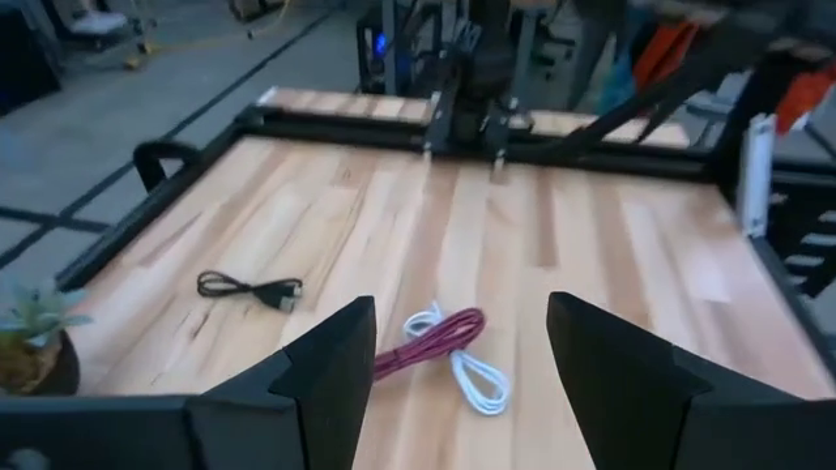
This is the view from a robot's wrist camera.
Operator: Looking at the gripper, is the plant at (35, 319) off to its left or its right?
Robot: Left
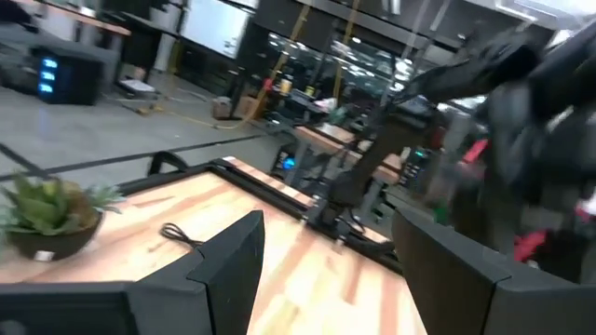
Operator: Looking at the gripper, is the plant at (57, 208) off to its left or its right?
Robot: Left
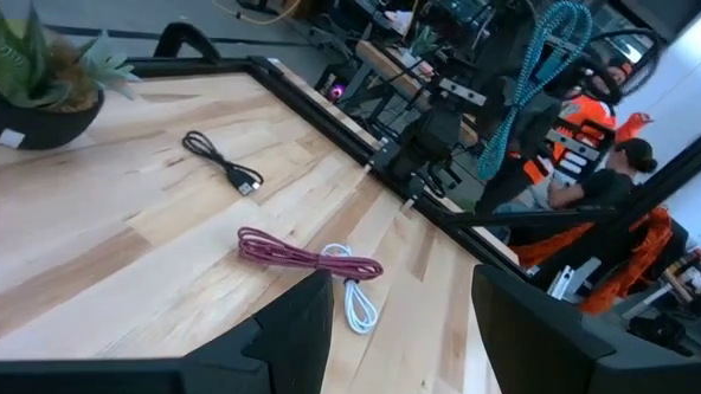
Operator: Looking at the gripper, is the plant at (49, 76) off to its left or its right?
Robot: Left
